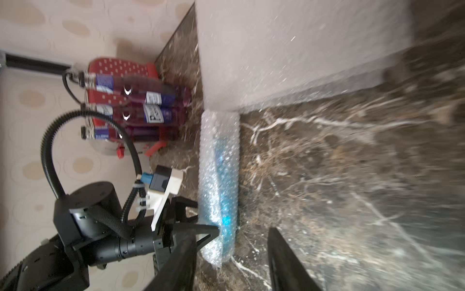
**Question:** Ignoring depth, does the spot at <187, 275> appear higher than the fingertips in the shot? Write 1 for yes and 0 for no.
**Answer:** 0.

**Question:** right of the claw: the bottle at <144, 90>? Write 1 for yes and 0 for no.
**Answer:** 0

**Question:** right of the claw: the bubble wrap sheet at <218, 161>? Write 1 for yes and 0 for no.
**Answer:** 0

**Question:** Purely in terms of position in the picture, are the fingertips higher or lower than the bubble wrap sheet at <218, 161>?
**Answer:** In the picture, the fingertips appear lower than the bubble wrap sheet at <218, 161>.

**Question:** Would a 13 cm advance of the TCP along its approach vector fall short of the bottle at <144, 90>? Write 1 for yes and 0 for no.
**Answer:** 1

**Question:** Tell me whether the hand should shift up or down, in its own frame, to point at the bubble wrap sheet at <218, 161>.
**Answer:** Move down.

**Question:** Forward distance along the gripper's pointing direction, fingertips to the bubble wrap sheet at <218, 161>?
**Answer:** I'd say 174 mm.

